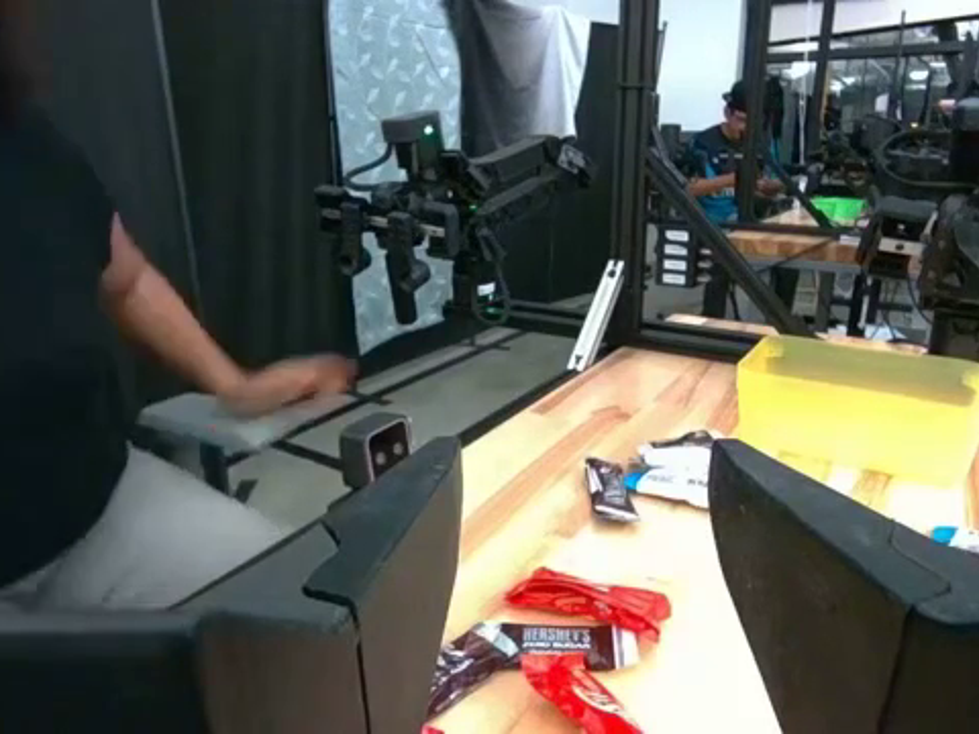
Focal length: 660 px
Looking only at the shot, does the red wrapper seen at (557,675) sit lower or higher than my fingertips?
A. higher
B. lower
B. lower
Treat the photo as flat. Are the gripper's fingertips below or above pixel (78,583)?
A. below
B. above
B. above
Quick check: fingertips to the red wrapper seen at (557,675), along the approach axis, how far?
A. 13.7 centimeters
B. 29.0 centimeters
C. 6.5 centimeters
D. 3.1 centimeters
A. 13.7 centimeters
